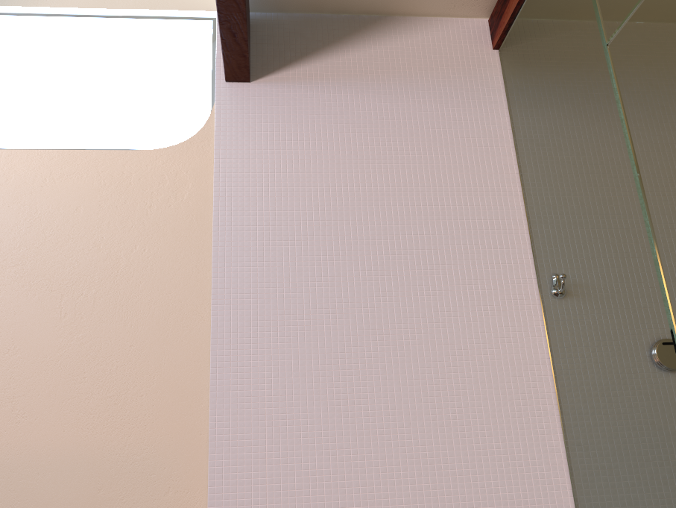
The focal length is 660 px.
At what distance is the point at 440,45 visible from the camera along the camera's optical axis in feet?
8.40

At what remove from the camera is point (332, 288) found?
2122mm

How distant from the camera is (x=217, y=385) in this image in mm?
1979

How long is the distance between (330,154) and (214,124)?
42cm

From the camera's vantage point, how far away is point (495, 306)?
2.15 metres

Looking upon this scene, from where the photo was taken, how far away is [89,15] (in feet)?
8.18

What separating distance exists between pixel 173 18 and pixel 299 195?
2.95ft

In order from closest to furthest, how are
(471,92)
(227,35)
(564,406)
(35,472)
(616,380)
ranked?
1. (616,380)
2. (35,472)
3. (564,406)
4. (227,35)
5. (471,92)

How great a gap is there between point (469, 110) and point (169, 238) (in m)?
1.17

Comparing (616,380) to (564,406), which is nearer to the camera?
(616,380)

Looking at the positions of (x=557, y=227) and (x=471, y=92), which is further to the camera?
(x=471, y=92)

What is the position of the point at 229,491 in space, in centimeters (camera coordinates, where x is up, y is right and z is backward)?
(-68, -31, -188)

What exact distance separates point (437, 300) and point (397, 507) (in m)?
0.65

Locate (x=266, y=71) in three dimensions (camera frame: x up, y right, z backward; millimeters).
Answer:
(666, -262, -2436)

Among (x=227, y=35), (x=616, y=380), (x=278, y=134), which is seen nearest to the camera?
(x=616, y=380)

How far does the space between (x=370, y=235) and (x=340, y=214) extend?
123 millimetres

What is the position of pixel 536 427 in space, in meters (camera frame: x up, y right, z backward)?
(-0.53, 0.61, -2.03)

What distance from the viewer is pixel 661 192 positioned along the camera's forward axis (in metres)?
1.50

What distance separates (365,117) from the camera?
94.1 inches

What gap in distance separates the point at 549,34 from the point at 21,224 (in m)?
1.78

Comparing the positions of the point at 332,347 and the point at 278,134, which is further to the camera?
the point at 278,134

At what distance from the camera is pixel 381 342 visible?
2071 mm

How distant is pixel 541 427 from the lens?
2.03 meters
